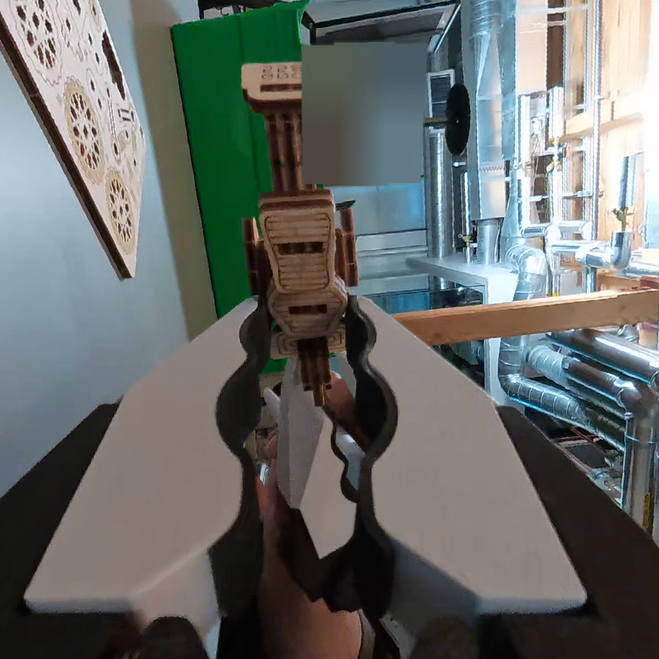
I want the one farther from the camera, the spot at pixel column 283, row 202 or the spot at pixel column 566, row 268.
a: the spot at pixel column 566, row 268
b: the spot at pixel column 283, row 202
a
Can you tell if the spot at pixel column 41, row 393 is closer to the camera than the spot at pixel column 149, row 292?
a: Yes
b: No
a
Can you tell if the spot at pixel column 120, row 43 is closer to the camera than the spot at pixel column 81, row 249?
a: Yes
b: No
b
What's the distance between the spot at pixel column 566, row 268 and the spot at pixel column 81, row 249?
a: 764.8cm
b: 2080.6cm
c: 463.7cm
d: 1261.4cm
c
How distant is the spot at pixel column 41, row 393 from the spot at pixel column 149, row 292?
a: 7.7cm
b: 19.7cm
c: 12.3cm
c
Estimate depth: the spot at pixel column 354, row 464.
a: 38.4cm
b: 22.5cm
b
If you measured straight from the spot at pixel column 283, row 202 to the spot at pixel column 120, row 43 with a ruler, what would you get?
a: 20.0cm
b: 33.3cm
a
